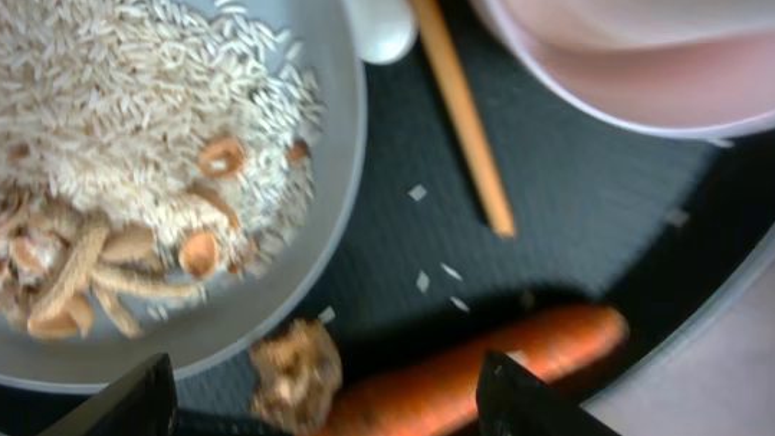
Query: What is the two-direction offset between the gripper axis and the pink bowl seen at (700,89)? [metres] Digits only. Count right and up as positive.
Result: [0.098, 0.047]
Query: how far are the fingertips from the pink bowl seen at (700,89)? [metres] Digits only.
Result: 0.121
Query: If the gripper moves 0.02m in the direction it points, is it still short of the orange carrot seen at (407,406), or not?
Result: Yes.
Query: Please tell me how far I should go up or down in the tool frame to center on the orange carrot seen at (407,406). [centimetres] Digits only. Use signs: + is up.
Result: -6.5
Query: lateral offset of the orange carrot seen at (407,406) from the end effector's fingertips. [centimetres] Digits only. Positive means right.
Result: 2.9
